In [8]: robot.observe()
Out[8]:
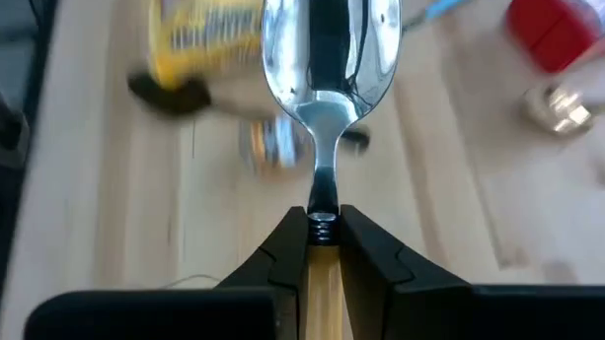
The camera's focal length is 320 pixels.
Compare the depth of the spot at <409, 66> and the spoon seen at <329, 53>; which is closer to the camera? spoon seen at <329, 53>
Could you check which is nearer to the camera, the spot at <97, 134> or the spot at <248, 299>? spot at <248, 299>
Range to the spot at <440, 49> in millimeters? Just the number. 264
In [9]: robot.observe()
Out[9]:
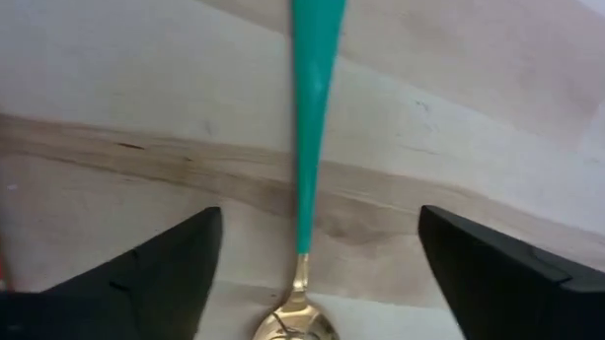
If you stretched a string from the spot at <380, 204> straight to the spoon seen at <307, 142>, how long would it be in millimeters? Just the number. 38
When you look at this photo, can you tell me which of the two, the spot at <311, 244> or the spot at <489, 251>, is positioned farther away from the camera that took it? spot at <311, 244>
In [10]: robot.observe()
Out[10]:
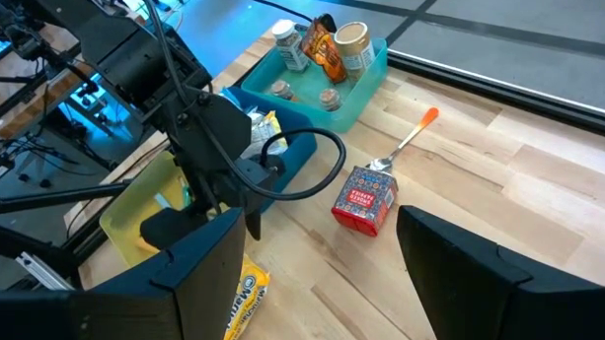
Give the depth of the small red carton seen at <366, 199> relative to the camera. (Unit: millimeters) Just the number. 444
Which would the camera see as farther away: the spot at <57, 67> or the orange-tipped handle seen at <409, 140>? spot at <57, 67>
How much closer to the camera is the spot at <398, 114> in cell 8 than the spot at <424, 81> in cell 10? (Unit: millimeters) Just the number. 327
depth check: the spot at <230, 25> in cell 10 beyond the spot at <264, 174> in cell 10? yep
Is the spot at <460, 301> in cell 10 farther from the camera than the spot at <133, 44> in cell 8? nope
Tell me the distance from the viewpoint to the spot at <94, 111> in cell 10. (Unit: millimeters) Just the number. 2514
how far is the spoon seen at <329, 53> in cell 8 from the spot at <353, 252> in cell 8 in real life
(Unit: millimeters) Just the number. 63
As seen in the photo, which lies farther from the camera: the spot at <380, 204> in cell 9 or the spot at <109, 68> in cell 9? spot at <380, 204> in cell 9
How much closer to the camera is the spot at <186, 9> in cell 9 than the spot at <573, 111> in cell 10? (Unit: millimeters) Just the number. 348
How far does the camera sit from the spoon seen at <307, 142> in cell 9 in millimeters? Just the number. 102
